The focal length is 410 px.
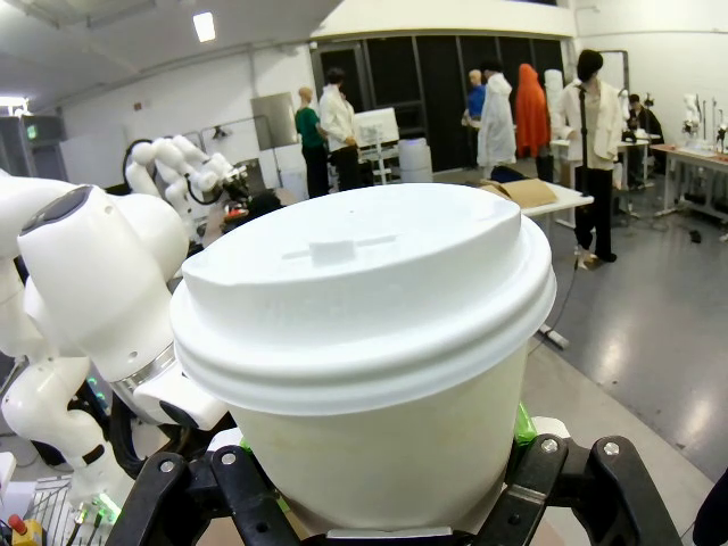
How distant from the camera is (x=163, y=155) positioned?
1.91m

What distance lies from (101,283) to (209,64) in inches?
252.02

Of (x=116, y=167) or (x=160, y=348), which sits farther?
(x=116, y=167)

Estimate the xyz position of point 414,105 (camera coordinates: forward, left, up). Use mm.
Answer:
(6522, -841, 2973)

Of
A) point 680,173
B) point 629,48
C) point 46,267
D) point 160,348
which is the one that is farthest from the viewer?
point 629,48

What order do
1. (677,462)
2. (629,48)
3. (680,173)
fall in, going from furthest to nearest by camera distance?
(629,48) → (680,173) → (677,462)

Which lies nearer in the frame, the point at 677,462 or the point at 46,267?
the point at 46,267

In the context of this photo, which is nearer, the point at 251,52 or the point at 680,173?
the point at 680,173

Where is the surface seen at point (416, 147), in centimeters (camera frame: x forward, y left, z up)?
(447.4, -58.7, 151.2)

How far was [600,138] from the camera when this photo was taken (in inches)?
99.52

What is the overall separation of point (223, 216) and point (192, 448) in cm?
225.4

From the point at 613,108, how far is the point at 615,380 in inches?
76.35

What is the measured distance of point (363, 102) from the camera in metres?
6.24

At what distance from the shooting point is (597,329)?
7.476 ft

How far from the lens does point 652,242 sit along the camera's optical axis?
327.9cm

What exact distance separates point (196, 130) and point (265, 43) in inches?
66.19

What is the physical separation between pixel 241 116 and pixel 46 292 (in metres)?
6.27

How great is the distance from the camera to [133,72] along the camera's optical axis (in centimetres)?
477.8

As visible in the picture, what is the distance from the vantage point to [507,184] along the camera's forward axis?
1895mm

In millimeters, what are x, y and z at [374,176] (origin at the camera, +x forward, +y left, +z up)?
(5090, -127, 1316)

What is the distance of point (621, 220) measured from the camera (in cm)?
392.5

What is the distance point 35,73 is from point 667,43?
8220mm

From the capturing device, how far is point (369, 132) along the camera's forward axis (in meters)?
4.89
